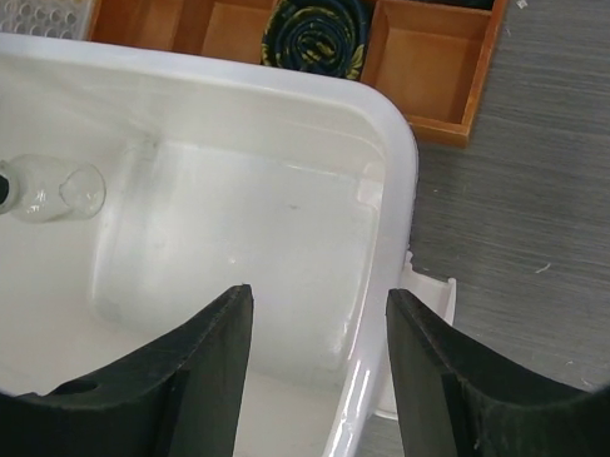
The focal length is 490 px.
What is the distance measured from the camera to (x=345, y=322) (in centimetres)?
40.8

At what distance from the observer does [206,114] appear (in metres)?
0.34

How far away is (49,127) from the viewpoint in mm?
406

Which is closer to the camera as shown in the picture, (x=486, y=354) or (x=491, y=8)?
(x=486, y=354)

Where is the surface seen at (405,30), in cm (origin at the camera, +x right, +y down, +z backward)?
(8.3, -16.4, -40.8)

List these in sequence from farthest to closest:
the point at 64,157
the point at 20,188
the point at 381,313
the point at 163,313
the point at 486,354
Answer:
the point at 163,313 → the point at 64,157 → the point at 20,188 → the point at 381,313 → the point at 486,354

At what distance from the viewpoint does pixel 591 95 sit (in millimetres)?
366

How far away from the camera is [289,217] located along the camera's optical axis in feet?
1.41

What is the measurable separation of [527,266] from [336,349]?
6.58 inches

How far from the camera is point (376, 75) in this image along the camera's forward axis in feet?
1.34

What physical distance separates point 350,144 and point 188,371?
250mm

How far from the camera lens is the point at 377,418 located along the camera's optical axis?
399mm

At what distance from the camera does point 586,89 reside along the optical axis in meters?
0.37

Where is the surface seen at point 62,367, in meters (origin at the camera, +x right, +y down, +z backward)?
(-0.194, 0.111, -0.395)

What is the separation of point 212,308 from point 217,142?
332mm

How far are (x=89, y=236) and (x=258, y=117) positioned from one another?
26.1cm

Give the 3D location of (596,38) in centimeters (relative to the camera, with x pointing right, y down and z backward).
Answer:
(22.3, -14.6, -36.7)

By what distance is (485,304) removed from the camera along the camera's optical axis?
379 millimetres

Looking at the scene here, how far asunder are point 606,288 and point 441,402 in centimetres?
34.3

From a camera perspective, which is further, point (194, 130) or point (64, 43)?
point (194, 130)

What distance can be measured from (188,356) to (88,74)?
0.27 m

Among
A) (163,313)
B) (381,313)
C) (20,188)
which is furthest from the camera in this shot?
(163,313)

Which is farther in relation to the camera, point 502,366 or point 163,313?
point 163,313
